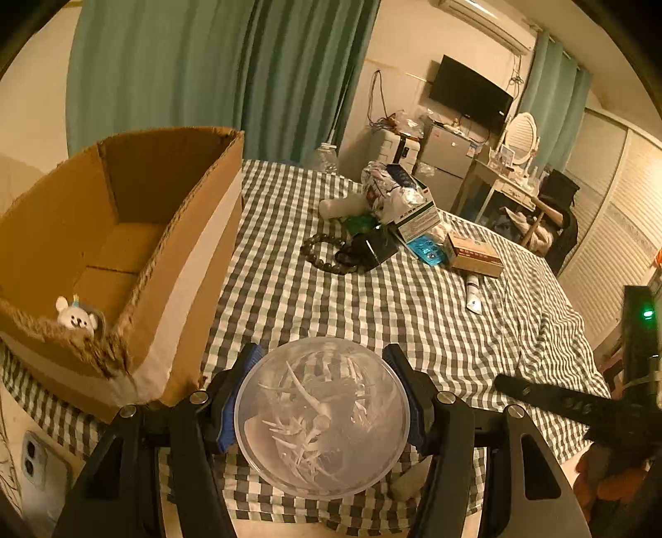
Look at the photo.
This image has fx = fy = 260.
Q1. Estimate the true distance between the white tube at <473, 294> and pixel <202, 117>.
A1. 172.8 cm

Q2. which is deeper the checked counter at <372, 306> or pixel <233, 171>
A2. the checked counter at <372, 306>

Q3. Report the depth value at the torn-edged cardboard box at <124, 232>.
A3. 28.7 cm

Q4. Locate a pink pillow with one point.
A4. no pink pillow visible

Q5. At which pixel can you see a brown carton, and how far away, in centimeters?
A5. <476, 255>, 37.0 cm

